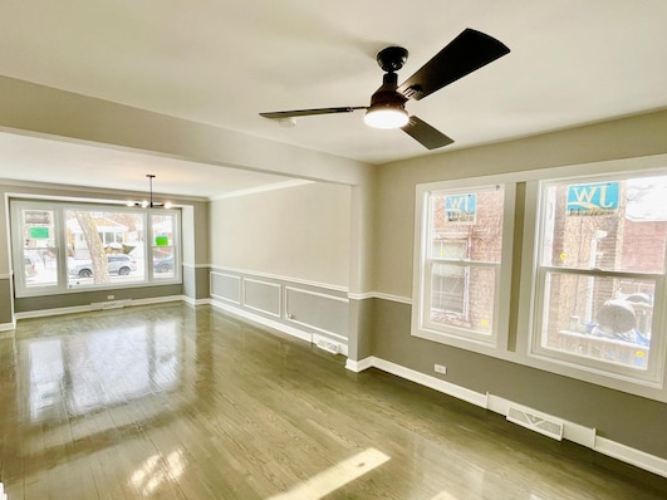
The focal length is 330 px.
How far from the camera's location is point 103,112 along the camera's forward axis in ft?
6.78

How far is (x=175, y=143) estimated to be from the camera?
2391mm

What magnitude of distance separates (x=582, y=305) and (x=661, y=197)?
92 cm

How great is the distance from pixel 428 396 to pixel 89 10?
12.5 feet

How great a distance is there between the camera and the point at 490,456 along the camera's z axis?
8.32 feet

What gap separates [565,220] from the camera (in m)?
2.93

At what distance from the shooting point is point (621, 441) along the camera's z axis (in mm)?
2585

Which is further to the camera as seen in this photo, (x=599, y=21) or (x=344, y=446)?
(x=344, y=446)

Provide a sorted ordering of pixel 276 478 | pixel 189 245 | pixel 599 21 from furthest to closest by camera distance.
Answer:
1. pixel 189 245
2. pixel 276 478
3. pixel 599 21

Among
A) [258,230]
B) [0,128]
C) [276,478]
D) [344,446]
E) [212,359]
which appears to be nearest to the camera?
[0,128]

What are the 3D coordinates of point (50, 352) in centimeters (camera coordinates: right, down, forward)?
(-391, 141, 418)

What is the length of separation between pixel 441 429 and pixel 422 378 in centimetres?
84

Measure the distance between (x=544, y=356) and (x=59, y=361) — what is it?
5421 mm

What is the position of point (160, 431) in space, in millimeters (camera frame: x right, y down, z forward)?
(-1466, 1525, 2599)

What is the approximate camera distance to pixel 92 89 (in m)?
1.94

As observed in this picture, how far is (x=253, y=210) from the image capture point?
616 centimetres

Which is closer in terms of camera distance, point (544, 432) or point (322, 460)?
point (322, 460)

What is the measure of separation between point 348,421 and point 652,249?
8.68ft

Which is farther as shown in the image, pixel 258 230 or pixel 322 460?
pixel 258 230

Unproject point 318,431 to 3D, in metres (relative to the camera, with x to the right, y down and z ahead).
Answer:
(-0.14, 1.55, 2.75)

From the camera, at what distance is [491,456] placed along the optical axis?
99.9 inches

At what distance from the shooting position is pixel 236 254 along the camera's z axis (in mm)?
6642

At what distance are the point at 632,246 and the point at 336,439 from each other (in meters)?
2.68
